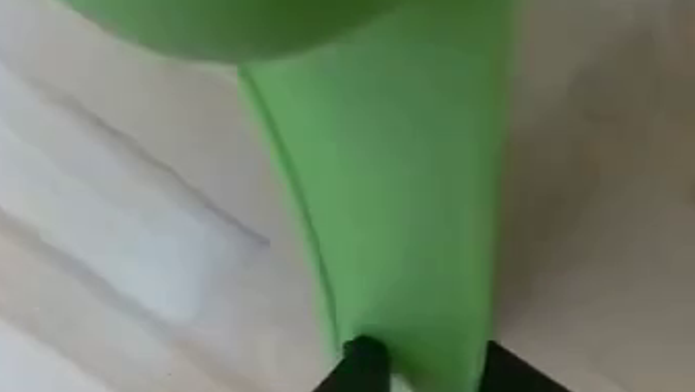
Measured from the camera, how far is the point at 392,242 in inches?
3.64

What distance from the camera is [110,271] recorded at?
0.340 ft

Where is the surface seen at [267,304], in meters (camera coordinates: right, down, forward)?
(-0.012, 0.017, 0.103)

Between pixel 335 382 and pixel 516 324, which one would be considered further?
pixel 516 324

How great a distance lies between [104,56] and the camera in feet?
0.29

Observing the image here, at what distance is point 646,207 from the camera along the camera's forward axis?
8.9 centimetres

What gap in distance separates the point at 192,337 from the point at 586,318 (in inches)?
2.47

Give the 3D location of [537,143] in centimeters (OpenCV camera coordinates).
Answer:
(2.5, -0.7, 8.7)

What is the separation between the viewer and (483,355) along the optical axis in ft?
0.30

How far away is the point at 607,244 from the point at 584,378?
2.6 centimetres

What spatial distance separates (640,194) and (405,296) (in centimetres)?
3.5

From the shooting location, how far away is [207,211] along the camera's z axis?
0.319 feet

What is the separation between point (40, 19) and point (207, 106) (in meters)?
0.02

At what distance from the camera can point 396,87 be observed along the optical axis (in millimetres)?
80

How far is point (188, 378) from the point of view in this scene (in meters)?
0.11

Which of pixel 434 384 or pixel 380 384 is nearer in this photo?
pixel 380 384

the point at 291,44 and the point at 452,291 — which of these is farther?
the point at 452,291

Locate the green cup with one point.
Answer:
(328, 64)
